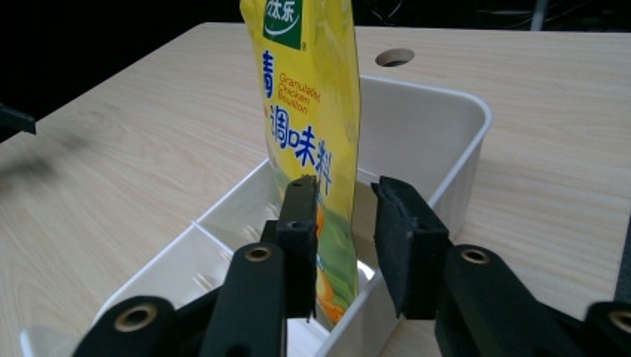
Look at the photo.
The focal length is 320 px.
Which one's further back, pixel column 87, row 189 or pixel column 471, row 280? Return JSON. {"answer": "pixel column 87, row 189"}
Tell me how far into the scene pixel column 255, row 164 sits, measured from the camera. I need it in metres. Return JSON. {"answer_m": 0.337}
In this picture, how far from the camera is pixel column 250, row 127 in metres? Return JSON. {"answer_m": 0.388}
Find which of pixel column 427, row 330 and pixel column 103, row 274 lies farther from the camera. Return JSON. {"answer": "pixel column 103, row 274"}
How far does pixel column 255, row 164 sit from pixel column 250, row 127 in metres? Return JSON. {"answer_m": 0.071}
